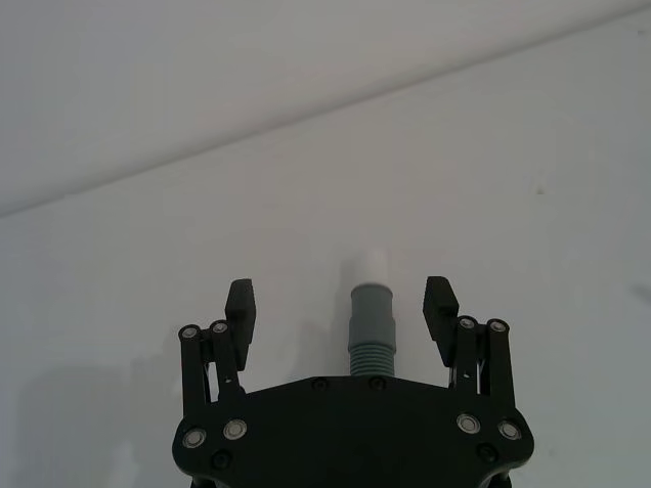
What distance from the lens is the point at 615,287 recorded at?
0.953 feet

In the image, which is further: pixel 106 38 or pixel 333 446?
pixel 106 38

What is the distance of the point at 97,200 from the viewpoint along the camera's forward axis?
322 mm

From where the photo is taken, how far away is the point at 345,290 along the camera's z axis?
284 mm

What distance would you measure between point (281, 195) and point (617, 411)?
0.888ft

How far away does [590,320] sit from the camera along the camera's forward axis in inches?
10.84

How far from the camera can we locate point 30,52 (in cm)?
24.8

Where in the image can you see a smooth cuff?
(373,325)

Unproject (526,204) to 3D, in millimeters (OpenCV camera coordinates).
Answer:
(170, -34, 339)

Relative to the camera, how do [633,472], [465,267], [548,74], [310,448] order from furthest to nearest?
[548,74]
[465,267]
[633,472]
[310,448]

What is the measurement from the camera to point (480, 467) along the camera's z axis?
3.64 inches

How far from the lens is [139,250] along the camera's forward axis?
29.6 centimetres

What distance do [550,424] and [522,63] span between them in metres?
0.409

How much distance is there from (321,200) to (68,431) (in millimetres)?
229

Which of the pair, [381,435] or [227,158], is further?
[227,158]

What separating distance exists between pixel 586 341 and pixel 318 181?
22.9 cm

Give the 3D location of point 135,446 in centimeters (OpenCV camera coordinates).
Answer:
(-10.5, 11.3, 22.1)

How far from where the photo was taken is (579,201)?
343 millimetres
